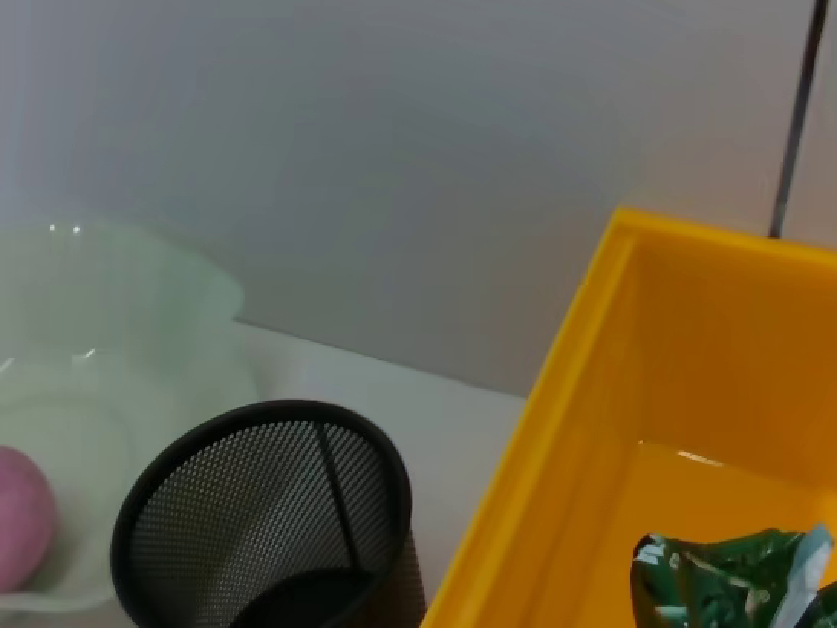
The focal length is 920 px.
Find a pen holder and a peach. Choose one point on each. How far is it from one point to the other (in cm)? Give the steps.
Pen holder: pixel (270, 506), depth ≈ 30.4 cm
Peach: pixel (25, 513), depth ≈ 33.0 cm
Difference in the image plane ≈ 9.3 cm
Depth difference = 33.0 - 30.4 = 2.6 cm
Distance = √(difference in the image plane² + depth difference²) = √(9.3² + 2.6²) = 9.7 cm
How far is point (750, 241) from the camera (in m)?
0.308
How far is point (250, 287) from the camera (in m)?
0.436
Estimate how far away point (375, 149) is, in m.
0.344
